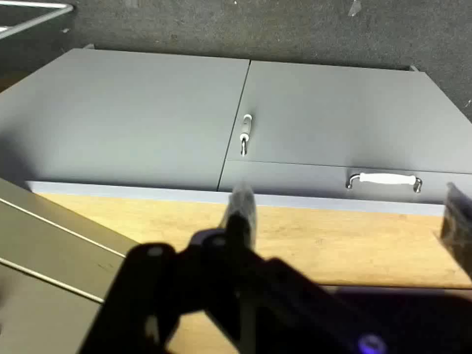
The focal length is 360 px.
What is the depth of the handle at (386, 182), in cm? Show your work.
Physical size: about 12.8 cm
Endpoints: (348, 180), (422, 184)
Size in the image = sqrt((422 - 348)^2 + (184 - 180)^2) = 74 px
Distance from the camera = focal length * physical size / size in the image = 360 * 12.8 / 74 = 62.3 cm
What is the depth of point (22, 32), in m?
0.893
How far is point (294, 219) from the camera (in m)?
0.580
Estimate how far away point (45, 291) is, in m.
0.501
